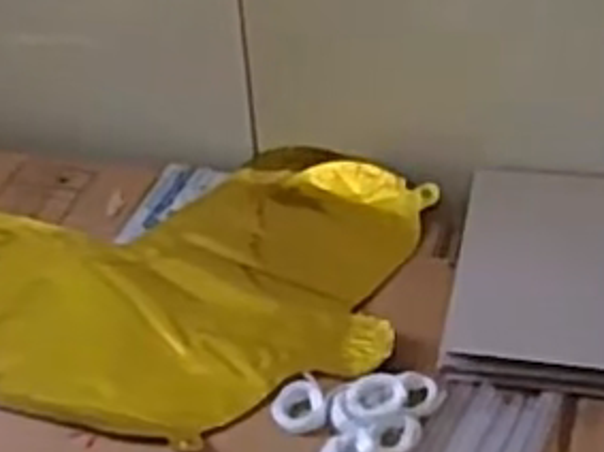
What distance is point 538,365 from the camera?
63.9 cm

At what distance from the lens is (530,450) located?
1.965 feet

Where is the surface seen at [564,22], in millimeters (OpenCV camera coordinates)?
(155, -121, 744)

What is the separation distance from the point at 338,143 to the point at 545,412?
0.256 metres

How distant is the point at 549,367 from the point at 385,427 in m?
0.093

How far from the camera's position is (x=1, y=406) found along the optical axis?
2.102ft

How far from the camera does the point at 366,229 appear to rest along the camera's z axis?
750 millimetres

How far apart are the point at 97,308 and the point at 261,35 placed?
21.2cm

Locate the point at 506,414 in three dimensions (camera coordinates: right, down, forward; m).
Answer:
(0.099, 0.091, 0.615)

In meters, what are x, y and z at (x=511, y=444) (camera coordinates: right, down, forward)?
(0.099, 0.103, 0.601)

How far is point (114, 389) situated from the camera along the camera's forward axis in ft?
2.131

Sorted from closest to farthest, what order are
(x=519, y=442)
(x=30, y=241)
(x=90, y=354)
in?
1. (x=519, y=442)
2. (x=90, y=354)
3. (x=30, y=241)

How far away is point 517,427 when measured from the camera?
0.609m

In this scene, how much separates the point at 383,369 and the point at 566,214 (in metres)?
0.157

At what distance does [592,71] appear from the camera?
2.443 ft

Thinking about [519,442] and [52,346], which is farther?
[52,346]

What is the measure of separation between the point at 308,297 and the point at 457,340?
0.091 meters

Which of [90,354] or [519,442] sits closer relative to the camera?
[519,442]

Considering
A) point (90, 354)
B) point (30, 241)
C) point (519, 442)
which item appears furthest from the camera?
point (30, 241)

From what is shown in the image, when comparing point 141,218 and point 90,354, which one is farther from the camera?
point 141,218

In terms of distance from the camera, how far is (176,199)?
78.7cm

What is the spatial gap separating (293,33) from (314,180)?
0.095 metres

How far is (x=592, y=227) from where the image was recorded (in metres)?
0.713
